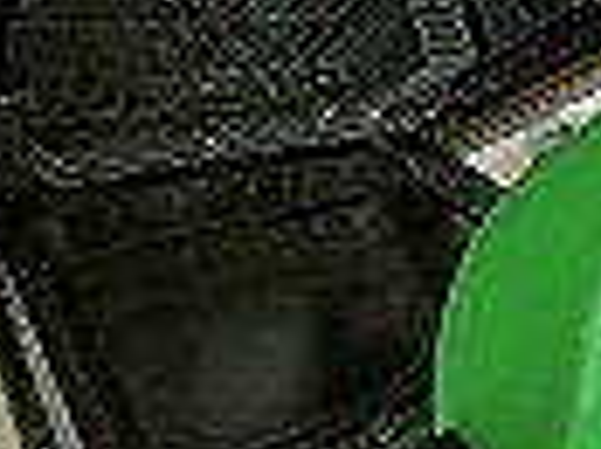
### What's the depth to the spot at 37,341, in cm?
47.7 centimetres

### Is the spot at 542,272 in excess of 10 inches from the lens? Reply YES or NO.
NO

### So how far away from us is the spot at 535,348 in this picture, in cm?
10.7 centimetres

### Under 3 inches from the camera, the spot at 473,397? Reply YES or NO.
NO

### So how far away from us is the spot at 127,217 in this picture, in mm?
621 millimetres

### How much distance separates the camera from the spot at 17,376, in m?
0.480 metres

